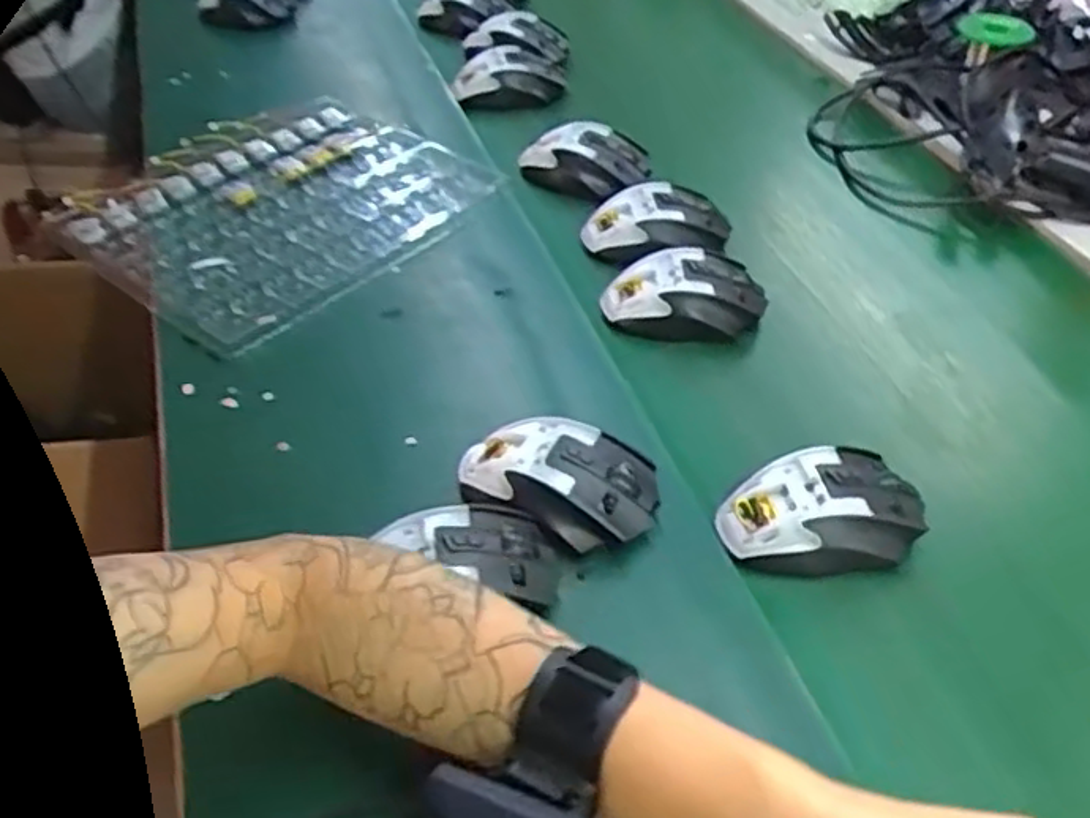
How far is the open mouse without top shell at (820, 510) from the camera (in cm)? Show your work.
Opposite edges: (713, 523), (923, 500)
Actual size ≈ 12.2 cm
Apparent size = √((923 − 713)² + (523 − 500)²) = 211 px
Focal length ≈ 930 px
Depth = focal length × actual size / apparent size = 930 × 12.2 / 211 = 53.8 cm
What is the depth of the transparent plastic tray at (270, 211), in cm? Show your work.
Opposite edges: (43, 214), (494, 177)
Actual size ≈ 38.4 cm
Apparent size = √((494 − 43)² + (214 − 177)²) = 453 px
Depth = focal length × actual size / apparent size = 930 × 38.4 / 453 = 78.8 cm
